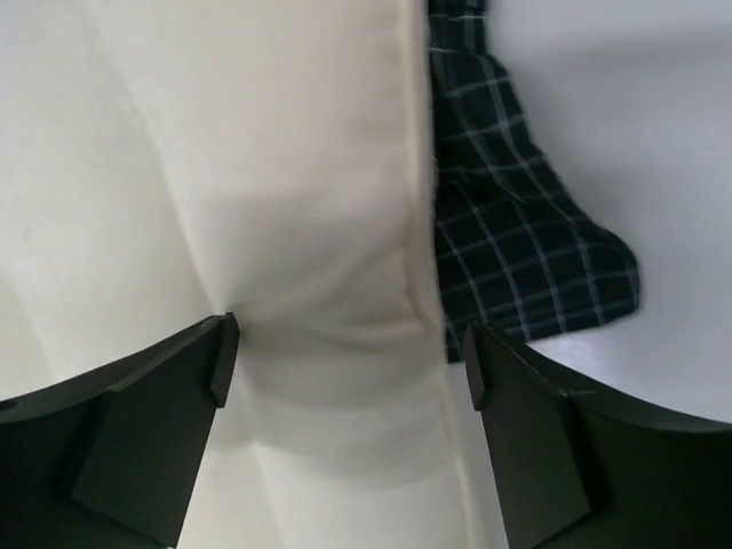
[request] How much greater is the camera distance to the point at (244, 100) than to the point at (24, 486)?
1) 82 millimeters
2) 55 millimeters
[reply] 1
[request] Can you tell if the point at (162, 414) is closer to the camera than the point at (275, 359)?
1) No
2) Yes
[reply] 2
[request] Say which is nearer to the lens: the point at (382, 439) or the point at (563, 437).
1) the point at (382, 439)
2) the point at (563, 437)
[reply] 2
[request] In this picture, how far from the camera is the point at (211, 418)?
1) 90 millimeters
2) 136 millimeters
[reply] 2
